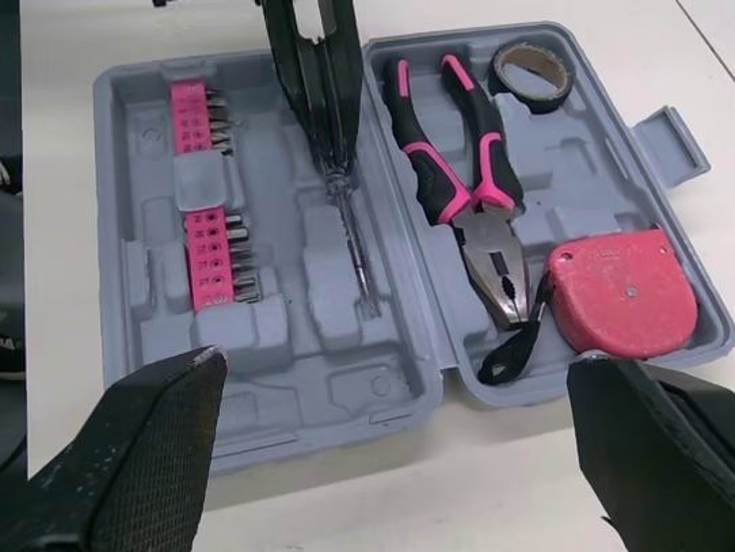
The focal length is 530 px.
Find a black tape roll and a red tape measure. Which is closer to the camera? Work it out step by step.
Black tape roll: pixel (532, 71), depth ≈ 27.4 cm
Red tape measure: pixel (619, 293), depth ≈ 21.3 cm
Compare the depths: 21.3 < 27.4
Answer: red tape measure
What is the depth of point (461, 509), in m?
0.20
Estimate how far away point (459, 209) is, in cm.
22.8
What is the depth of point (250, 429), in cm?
19.2
